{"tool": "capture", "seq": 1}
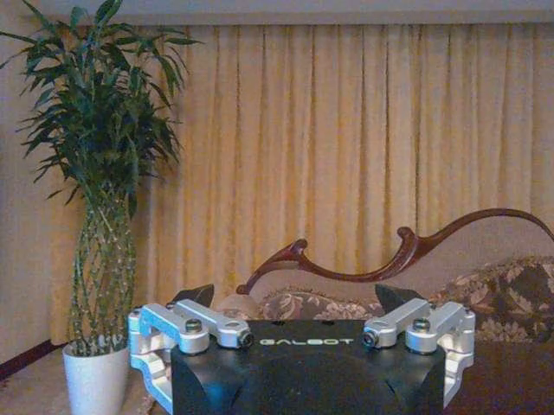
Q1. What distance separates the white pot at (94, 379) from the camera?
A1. approx. 1.64 meters

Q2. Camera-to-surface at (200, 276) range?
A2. approx. 2.43 meters

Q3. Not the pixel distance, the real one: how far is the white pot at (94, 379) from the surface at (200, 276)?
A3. approx. 0.93 meters

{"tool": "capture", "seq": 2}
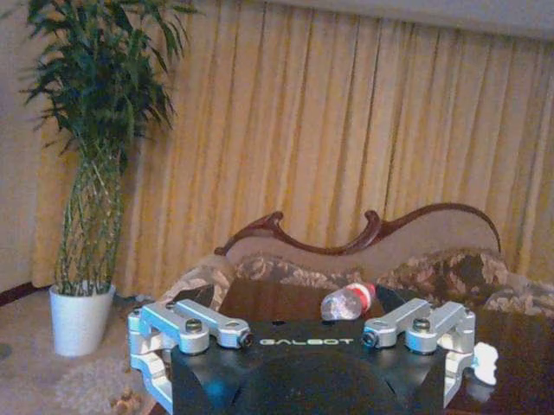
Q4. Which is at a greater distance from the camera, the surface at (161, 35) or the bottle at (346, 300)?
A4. the surface at (161, 35)

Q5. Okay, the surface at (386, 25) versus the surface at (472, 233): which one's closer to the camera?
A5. the surface at (472, 233)

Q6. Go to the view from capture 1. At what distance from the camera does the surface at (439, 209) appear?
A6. approx. 2.36 meters

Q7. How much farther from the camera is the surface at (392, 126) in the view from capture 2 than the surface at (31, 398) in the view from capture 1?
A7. 0.62 meters

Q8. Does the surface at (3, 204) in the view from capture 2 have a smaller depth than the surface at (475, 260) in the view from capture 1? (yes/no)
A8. no

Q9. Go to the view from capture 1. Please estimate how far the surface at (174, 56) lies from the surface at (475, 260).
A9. approx. 2.31 meters

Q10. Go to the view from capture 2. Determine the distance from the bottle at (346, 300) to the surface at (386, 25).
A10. approx. 2.46 meters

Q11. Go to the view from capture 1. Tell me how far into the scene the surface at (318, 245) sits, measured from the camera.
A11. approx. 2.36 meters

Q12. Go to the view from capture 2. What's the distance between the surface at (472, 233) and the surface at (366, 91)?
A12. approx. 1.23 meters

